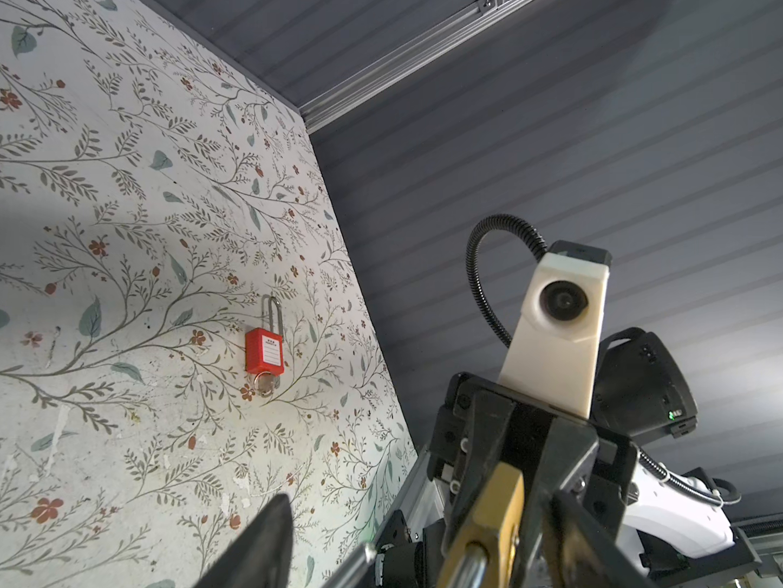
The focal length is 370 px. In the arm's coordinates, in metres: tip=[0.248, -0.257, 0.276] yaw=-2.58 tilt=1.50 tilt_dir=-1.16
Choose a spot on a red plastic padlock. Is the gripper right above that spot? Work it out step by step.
Red plastic padlock: at (263, 352)
Going straight down, the gripper lands: left of the picture
Offset right in the picture ≈ 0.088 m
Offset up in the picture ≈ 0.256 m
Picture right, in the arm's axes = (cos(yaw), sin(yaw)) = (cos(-2.58), sin(-2.58)) = (-0.846, -0.533)
Picture up, in the arm's axes = (-sin(yaw), cos(yaw)) = (0.533, -0.846)
Move = offset right · picture right + offset up · picture up = 0.088 · (-0.846, -0.533) + 0.256 · (0.533, -0.846) = (0.062, -0.263) m
Goal = tip + move = (0.248, -0.257) + (0.062, -0.263) = (0.310, -0.520) m
Distance to move = √(0.062² + (-0.263)²) = 0.270 m
Lined up (within 0.02 m)? 0.270 ≥ 0.02, so no
